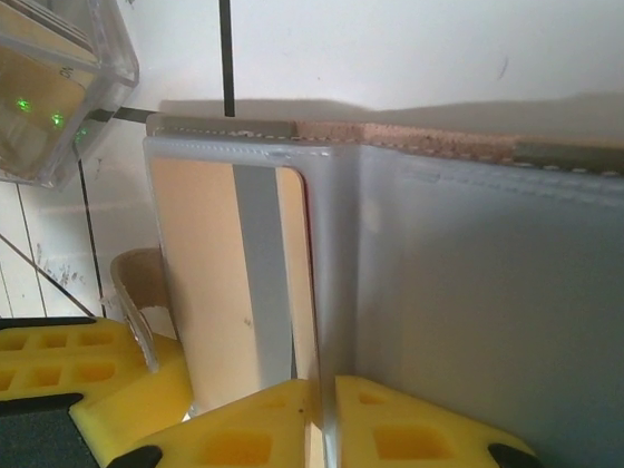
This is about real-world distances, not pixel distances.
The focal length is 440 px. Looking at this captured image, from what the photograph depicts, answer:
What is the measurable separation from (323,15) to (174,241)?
69mm

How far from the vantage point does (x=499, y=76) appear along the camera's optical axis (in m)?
0.061

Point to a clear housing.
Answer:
(36, 66)

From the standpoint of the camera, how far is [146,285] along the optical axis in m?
0.137

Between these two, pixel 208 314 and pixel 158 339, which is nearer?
pixel 208 314

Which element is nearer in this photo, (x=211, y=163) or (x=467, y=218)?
(x=467, y=218)

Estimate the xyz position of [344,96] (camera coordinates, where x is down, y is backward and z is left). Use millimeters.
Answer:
(-25, -80, -6)

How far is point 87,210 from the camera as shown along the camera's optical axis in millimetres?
182

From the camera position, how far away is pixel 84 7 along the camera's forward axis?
0.416 feet

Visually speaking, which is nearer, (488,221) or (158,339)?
(488,221)

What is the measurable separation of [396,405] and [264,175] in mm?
48

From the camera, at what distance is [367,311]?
8.2 centimetres

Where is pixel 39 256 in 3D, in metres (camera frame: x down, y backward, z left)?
(0.013, -0.253, 0.158)

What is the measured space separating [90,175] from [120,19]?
6.7 cm

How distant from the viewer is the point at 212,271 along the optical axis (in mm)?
109

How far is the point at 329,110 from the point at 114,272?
84 mm

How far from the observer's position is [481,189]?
61mm

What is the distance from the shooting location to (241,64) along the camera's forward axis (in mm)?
97
